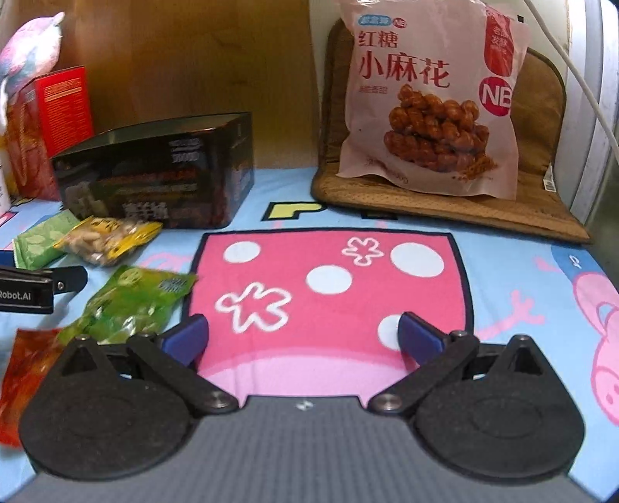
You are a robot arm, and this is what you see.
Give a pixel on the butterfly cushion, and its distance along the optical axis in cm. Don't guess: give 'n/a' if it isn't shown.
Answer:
n/a
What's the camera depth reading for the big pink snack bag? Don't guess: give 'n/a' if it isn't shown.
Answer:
24.3cm
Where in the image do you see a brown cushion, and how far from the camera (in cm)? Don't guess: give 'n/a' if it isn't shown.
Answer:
(445, 209), 24.7cm
